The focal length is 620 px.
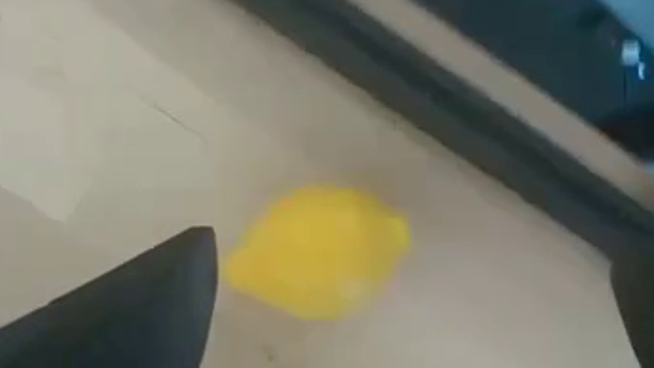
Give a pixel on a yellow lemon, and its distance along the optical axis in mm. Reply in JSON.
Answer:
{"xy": [319, 251], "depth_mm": 227}

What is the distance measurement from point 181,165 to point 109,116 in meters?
0.031

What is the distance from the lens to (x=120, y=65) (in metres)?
0.225

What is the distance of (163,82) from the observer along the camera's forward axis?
22.6 cm

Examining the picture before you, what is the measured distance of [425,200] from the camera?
0.750 feet

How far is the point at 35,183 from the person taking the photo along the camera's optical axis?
0.226 meters

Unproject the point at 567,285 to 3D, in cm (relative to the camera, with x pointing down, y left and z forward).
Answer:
(3.9, -9.2, 23.0)

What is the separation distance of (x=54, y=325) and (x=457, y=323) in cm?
18.1

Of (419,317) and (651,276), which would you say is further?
(419,317)

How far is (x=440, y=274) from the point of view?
22.9 centimetres

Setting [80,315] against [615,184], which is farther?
[615,184]

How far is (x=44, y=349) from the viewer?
0.217 feet

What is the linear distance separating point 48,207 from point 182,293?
0.157 m

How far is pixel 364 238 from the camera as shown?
22.7 cm

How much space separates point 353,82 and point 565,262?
106mm

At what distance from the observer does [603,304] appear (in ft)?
0.756

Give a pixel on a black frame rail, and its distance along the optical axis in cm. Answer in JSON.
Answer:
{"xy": [385, 71], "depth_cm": 21.8}

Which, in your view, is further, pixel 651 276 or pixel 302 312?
pixel 302 312

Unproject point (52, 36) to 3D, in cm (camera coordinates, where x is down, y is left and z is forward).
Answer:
(-5.3, 9.8, 22.4)
